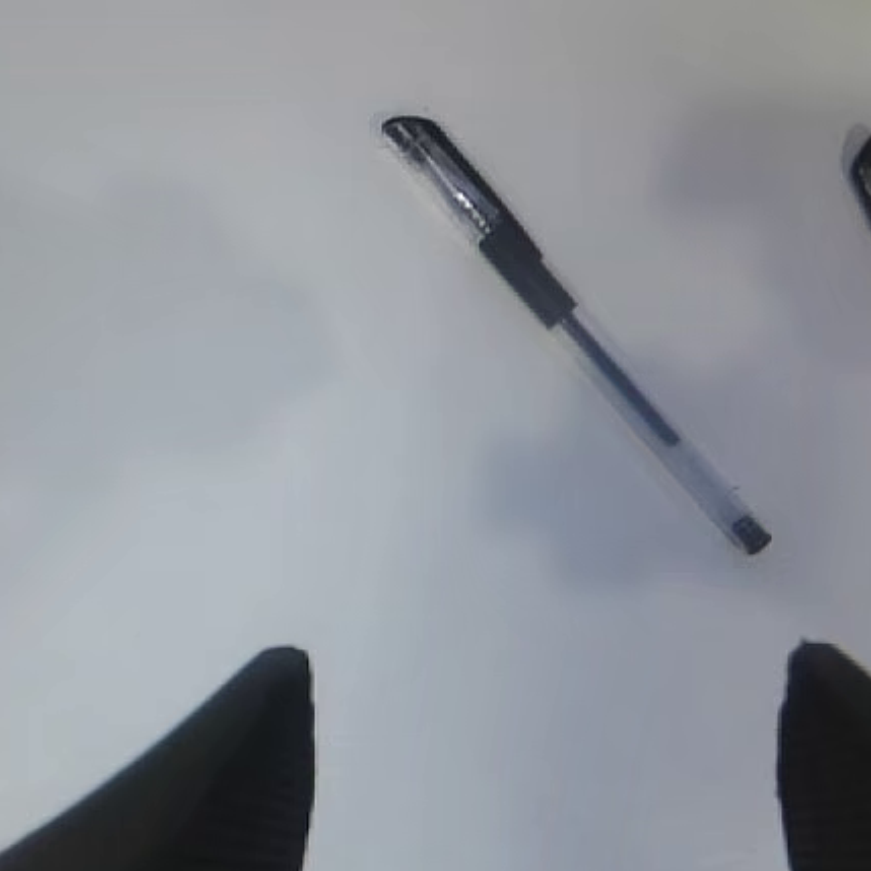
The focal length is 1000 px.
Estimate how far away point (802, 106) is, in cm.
28.7
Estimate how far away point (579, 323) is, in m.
0.270
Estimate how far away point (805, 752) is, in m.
0.110
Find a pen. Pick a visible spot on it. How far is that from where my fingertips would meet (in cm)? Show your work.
Where the fingertips would meet: at (549, 717), depth ≈ 12.0 cm
Pen: at (500, 238), depth ≈ 26.3 cm
Forward = object depth - fingertip depth = 26.3 - 12.0 = 14.3 cm
Right of the fingertips ≈ -1.0 cm
Down from the fingertips ≈ -8.9 cm
Distance = sqrt(forward^2 + right^2 + down^2) = sqrt(14.3^2 + (-1.0)^2 + (-8.9)^2) = 16.9 cm
